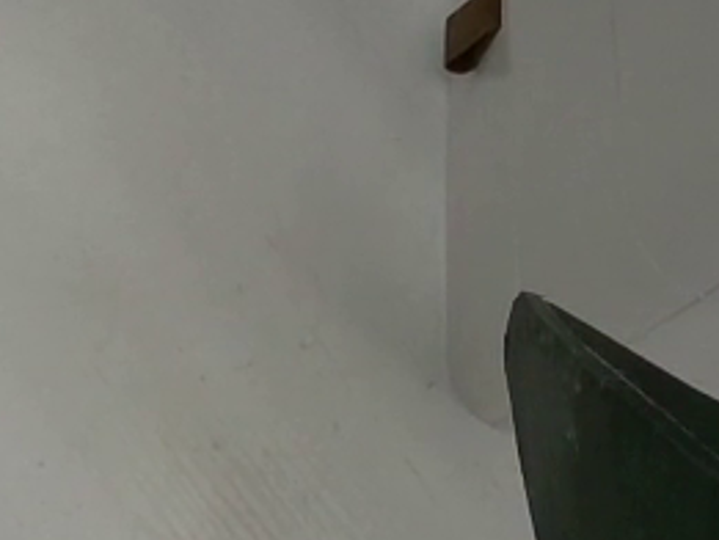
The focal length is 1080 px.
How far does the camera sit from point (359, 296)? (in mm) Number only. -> 401
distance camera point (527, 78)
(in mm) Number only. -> 341
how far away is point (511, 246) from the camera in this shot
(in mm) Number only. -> 340
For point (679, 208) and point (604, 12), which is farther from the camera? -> point (604, 12)
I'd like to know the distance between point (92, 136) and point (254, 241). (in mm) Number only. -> 74
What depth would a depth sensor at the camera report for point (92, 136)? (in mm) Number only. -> 400
